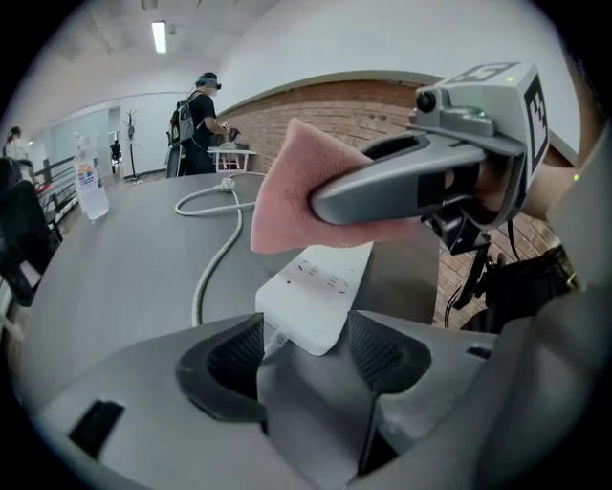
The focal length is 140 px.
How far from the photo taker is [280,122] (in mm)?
1188

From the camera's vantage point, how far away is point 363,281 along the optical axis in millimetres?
206

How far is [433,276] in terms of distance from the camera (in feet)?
0.826

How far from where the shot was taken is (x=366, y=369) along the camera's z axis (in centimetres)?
4.9

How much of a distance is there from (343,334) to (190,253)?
228mm

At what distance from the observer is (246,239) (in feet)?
0.757

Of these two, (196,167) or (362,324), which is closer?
(362,324)

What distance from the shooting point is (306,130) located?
2.97 inches

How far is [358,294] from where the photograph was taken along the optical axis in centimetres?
18.5

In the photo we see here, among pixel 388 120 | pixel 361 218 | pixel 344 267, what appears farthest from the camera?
pixel 388 120

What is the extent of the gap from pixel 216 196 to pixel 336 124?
3.086ft

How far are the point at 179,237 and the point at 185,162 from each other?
163.2 cm

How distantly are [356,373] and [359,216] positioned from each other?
0.463 feet

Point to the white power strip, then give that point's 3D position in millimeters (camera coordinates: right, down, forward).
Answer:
(320,286), at (14, 46, 148)

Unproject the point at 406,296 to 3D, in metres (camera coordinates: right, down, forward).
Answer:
(0.157, 0.085, 0.196)

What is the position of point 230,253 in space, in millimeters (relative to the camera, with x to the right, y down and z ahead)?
(-113, 15, 198)

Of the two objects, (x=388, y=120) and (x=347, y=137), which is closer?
(x=388, y=120)

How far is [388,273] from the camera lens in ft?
0.768
